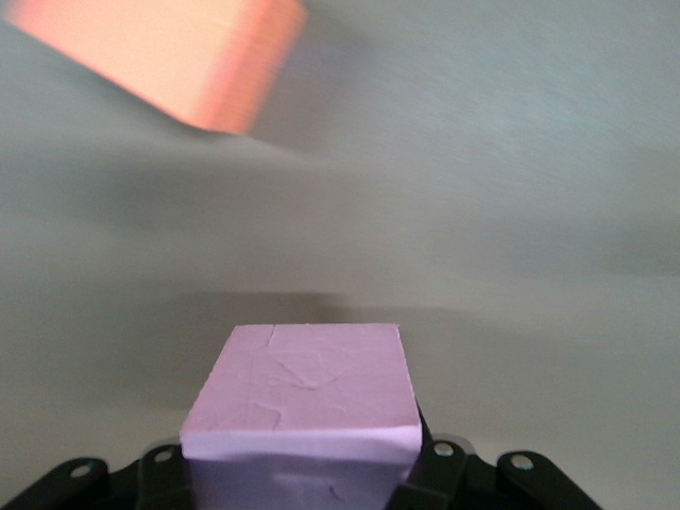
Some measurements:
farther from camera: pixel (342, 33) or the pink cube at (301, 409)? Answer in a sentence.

Pixel (342, 33) is the more distant one.

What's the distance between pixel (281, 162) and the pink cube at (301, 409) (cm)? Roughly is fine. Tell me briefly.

Around 12cm, point to point.

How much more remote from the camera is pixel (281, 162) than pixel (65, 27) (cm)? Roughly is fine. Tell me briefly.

Something like 7cm.

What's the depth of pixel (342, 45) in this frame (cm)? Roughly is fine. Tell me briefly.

18cm, roughly.

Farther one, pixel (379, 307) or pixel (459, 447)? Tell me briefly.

Farther: pixel (379, 307)

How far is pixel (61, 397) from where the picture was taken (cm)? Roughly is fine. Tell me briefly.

23cm from the camera.

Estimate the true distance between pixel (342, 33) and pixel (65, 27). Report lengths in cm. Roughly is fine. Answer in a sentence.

It comes to 10cm.

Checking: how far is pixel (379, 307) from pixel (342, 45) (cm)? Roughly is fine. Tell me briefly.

Approximately 13cm.

